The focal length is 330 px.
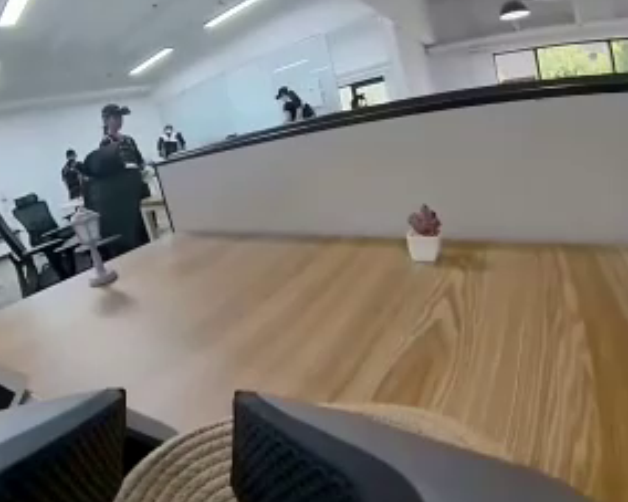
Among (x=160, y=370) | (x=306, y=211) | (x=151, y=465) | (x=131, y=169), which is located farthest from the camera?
(x=131, y=169)

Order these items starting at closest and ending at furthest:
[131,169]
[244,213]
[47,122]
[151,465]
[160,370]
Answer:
1. [151,465]
2. [160,370]
3. [244,213]
4. [131,169]
5. [47,122]

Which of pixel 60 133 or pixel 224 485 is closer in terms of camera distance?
pixel 224 485

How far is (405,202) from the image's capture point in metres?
0.705

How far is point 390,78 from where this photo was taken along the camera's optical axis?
4928mm

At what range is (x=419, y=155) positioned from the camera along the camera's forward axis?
2.158 ft

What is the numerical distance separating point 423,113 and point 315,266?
0.346 metres

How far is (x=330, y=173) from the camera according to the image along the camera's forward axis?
2.470 ft

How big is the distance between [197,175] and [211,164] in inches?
2.78

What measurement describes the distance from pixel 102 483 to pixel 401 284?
20.21 inches

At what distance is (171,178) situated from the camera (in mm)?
990

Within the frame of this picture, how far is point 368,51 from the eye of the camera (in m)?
4.854

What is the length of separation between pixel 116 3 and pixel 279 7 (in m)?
2.621

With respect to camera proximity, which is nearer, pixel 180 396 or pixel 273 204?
pixel 180 396

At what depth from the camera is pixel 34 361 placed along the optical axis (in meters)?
0.387

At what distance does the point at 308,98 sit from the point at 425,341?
534.8cm

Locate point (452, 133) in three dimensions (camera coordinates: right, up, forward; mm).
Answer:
(258, 203, 616)

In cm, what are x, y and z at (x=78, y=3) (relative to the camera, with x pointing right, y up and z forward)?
(-273.8, 333.2, 292.4)

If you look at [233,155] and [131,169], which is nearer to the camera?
[233,155]

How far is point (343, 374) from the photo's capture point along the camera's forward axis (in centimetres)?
36.9

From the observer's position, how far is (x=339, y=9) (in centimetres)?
459.5

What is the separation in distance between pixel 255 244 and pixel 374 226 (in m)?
0.282

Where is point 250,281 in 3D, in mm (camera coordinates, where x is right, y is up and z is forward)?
(-114, -59, 621)
